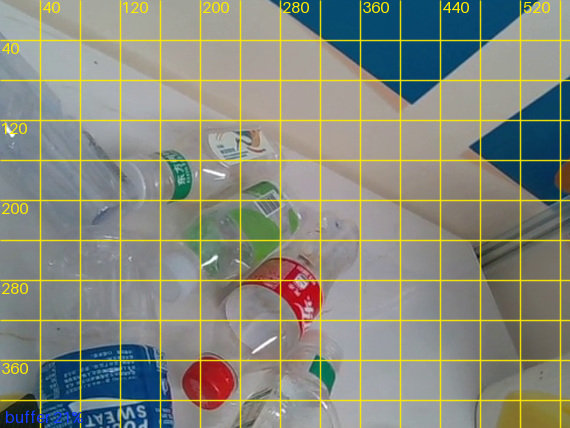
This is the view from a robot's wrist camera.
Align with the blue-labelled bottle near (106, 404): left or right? left
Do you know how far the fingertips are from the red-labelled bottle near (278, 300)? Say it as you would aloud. twenty-three centimetres
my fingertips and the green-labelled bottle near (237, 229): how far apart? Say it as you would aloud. twenty-five centimetres
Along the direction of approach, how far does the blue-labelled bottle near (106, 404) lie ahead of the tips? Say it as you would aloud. nine centimetres
